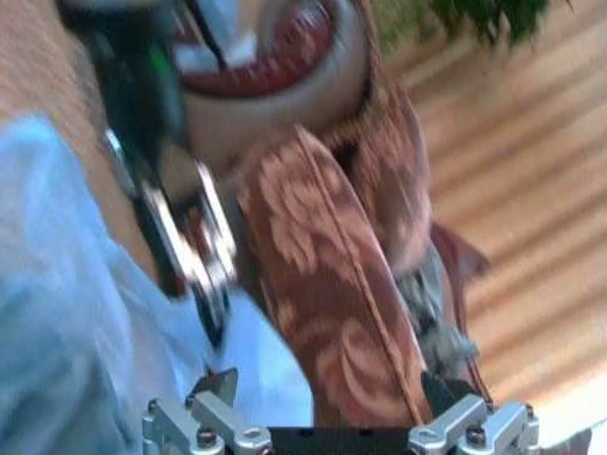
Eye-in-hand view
The z-distance from the camera to the spot at (280, 37) is 925 millimeters.
The distance between the camera and the spot at (585, 27) comes out to 2529 millimeters.
The estimated depth of the spot at (574, 248) from the camera is 2153 millimeters.
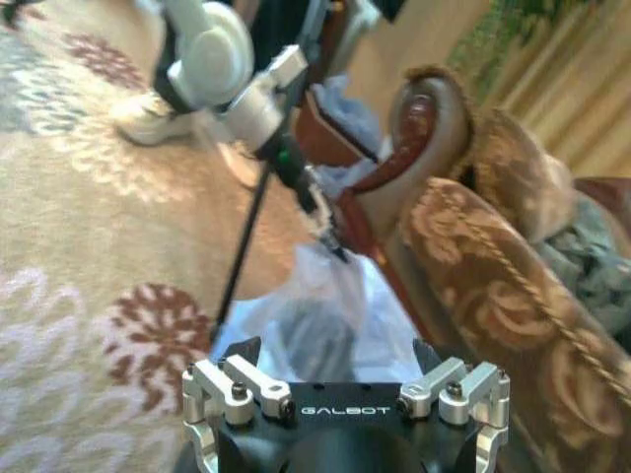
The z-distance from the camera to the spot at (338, 124) is 1705 millimeters.
The distance between the camera and the spot at (367, 180) comes out to 1222 millimeters.
The estimated depth of the spot at (342, 169) from the camera is 1761 millimeters.
